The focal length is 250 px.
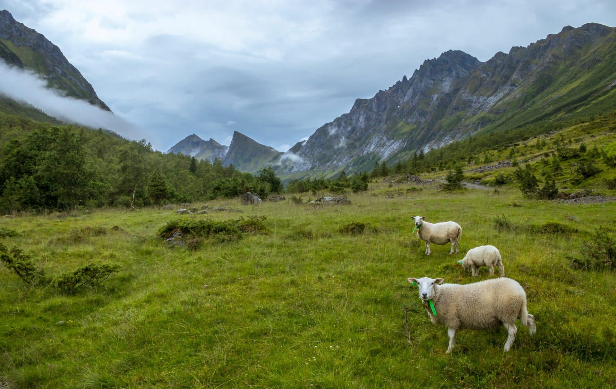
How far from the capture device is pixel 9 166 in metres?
30.4

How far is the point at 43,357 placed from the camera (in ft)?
17.6

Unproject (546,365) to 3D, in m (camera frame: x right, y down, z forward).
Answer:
(4.04, 2.90, 4.24)

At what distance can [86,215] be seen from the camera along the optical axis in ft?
82.2

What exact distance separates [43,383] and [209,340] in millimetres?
2955

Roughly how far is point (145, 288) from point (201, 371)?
17.6 ft

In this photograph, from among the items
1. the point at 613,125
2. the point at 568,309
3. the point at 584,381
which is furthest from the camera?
the point at 613,125

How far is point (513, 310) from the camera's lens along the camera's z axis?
4852mm

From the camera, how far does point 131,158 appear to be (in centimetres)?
3472

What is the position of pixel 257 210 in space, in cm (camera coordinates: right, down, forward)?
(-511, 161, 2545)

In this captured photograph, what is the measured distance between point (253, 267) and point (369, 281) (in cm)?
456

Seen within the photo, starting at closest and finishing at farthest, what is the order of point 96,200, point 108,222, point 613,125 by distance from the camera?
point 108,222 < point 96,200 < point 613,125

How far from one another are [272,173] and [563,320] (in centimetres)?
5146

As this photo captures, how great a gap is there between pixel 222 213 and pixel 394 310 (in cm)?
2044

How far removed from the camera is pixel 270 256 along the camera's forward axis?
11.3 m

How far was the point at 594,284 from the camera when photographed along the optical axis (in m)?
6.98

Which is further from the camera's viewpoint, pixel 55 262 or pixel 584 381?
pixel 55 262

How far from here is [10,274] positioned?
361 inches

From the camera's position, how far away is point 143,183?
35.6 m

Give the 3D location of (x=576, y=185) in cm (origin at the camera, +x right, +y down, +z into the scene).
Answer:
(2898, -102, 2703)

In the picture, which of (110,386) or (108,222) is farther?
(108,222)

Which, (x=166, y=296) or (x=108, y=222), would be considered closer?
(x=166, y=296)

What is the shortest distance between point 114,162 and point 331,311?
8762 centimetres
